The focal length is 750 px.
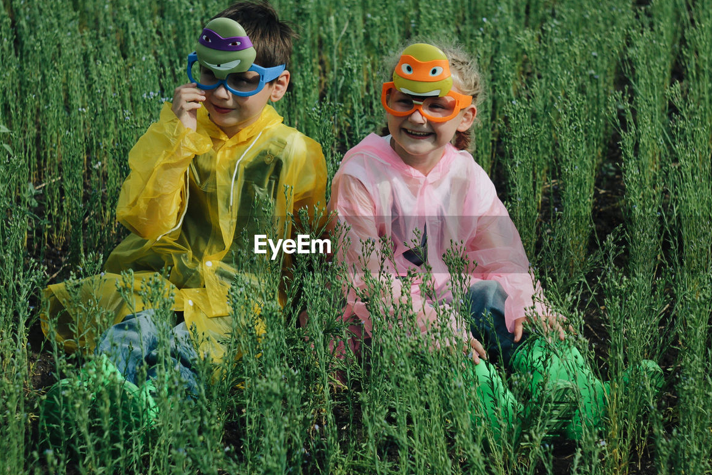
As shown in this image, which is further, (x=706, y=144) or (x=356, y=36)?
(x=356, y=36)

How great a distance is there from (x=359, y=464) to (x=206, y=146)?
4.20 feet

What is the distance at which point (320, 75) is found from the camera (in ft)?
17.0

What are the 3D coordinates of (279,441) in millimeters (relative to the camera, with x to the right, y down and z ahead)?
(-187, 497, 1830)

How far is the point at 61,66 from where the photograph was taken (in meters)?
4.24

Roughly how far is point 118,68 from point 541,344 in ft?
9.52

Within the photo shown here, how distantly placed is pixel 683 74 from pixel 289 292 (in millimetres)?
3527

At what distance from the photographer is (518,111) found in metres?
3.70

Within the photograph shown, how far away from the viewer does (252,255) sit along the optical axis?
112 inches

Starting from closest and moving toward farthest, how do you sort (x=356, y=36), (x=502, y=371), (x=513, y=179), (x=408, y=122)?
(x=502, y=371) < (x=408, y=122) < (x=513, y=179) < (x=356, y=36)

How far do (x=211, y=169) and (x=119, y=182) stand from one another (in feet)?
2.73

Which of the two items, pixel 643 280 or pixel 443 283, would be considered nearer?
pixel 643 280

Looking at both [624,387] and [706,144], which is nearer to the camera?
[624,387]

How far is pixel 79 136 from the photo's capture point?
3676mm

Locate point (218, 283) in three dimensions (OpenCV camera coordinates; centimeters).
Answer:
(-52, 17, 285)

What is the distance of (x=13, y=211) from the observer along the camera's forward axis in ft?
10.1

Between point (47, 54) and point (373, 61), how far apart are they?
2108mm

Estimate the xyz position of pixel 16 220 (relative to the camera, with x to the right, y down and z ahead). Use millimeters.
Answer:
(-1307, -66, 2897)

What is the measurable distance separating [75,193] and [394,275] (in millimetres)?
1556

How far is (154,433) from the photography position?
7.54 feet

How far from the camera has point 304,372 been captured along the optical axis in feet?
8.35

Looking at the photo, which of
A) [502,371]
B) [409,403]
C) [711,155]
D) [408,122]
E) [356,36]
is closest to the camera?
[409,403]

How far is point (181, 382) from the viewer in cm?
201
